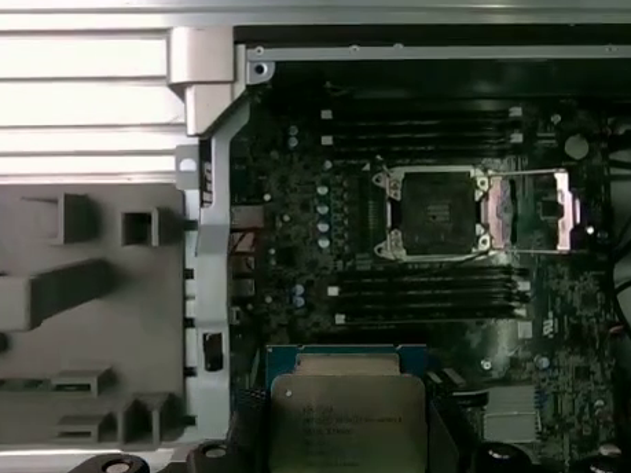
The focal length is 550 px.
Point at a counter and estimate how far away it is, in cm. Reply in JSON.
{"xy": [29, 68], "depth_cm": 44.8}
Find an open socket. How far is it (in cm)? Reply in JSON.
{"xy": [433, 213], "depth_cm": 43.2}
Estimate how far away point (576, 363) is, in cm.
43.6
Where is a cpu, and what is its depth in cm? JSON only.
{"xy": [347, 443], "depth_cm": 14.7}
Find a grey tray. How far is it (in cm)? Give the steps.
Pixel: (153, 289)
Edges: (40, 184), (40, 443)
Size in pixels = 443 - 184 = 259 px
Actual size ≈ 20.6 cm
Distance = focal length * actual size / size in pixels = 550 * 20.6 / 259 = 43.7 cm
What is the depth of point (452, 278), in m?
0.432
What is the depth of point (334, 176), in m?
0.432
